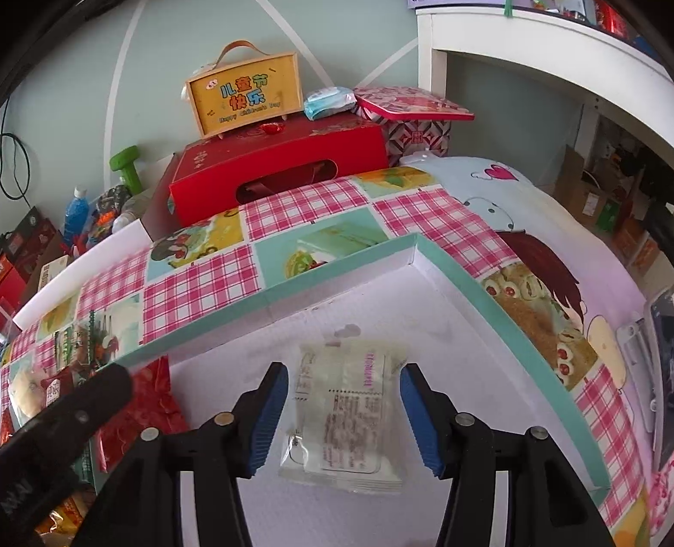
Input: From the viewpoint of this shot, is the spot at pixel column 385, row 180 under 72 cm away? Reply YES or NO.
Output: YES
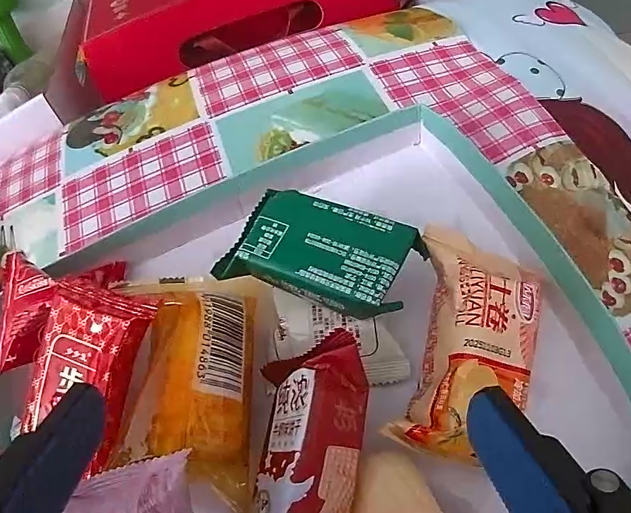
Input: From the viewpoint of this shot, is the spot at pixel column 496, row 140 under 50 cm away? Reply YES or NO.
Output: YES
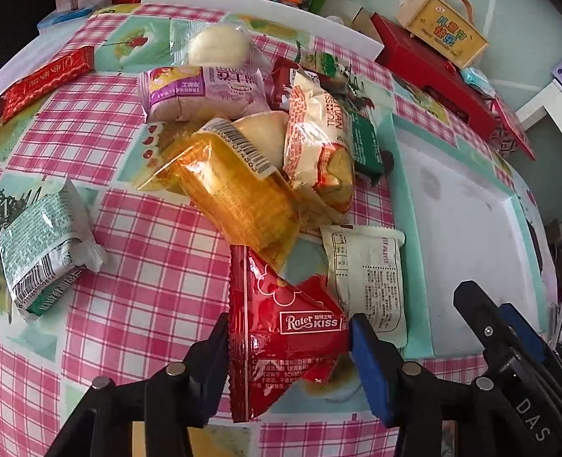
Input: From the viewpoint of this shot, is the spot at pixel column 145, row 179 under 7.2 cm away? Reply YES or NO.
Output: NO
